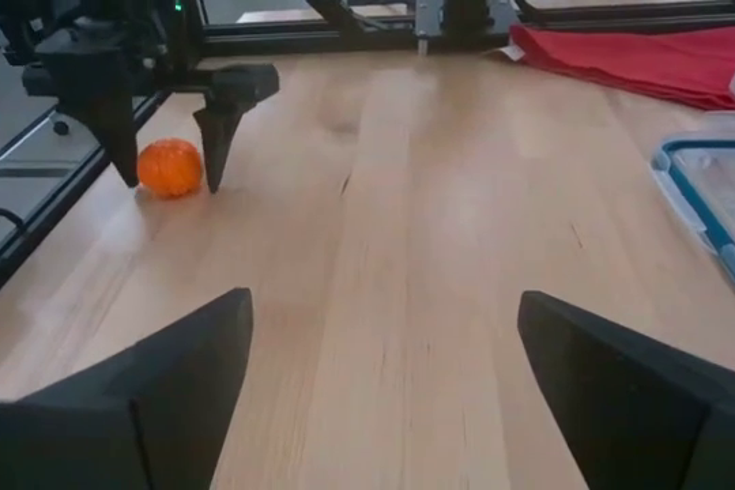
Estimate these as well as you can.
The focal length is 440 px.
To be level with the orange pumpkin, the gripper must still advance 0.257 metres.
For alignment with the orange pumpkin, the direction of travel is left.
